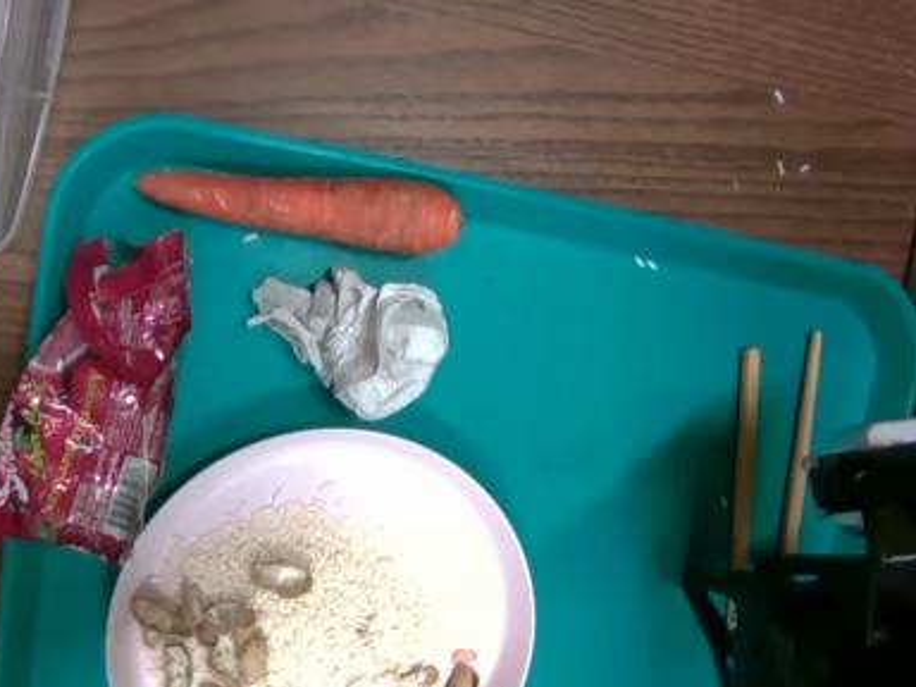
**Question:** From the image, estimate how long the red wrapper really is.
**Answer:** 115mm

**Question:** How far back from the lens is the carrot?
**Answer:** 306mm

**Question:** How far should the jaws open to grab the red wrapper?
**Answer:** 55mm

